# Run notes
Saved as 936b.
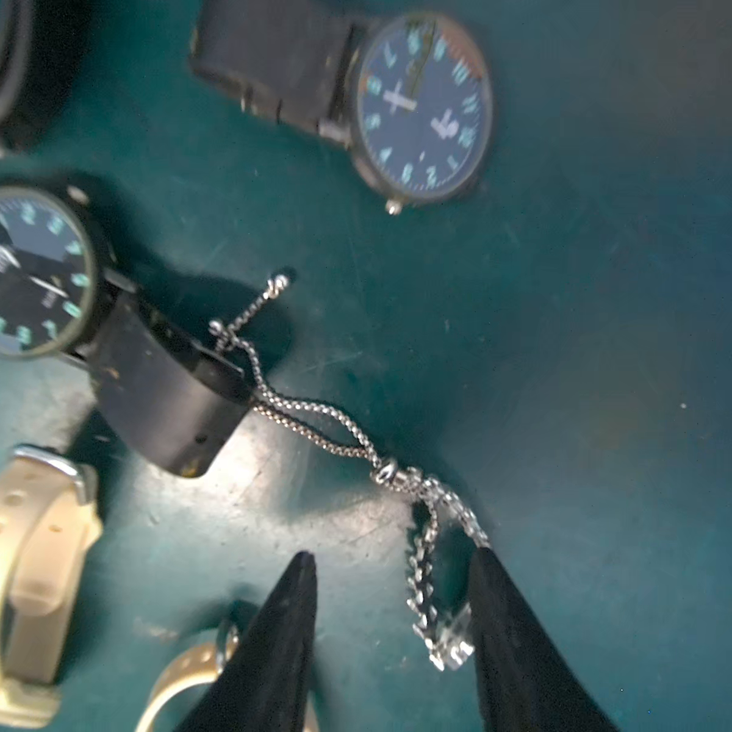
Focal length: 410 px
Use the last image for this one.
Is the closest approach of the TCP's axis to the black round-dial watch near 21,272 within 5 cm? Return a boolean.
False

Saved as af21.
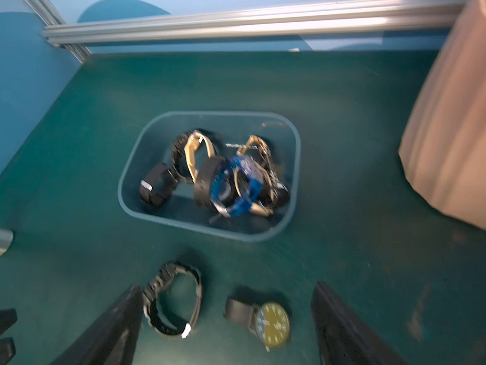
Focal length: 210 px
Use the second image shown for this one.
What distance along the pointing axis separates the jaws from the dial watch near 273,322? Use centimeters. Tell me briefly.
Approximately 8.2 cm.

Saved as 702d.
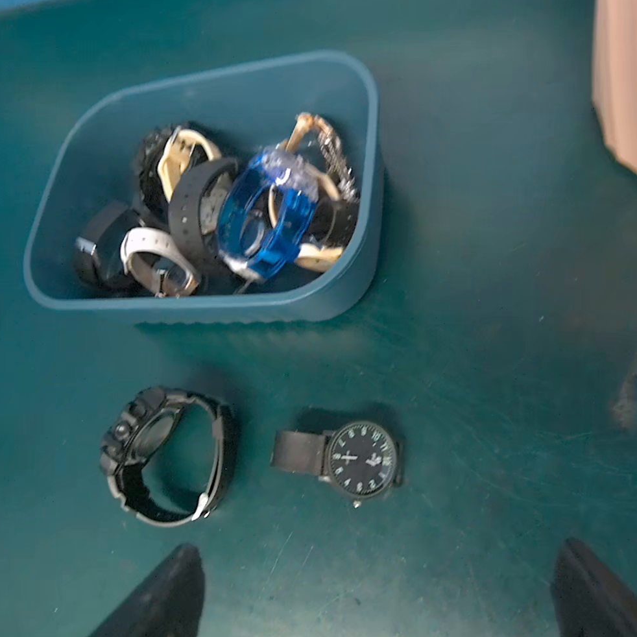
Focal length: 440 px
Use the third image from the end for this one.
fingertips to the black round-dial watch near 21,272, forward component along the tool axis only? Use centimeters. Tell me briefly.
Close to 3.5 cm.

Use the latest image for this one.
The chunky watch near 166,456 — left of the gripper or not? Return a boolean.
True

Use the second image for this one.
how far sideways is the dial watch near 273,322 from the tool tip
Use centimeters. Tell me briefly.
Estimate: 5.7 cm right.

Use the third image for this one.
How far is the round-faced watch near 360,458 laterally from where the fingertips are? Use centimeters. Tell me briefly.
Maybe 0.4 cm left.

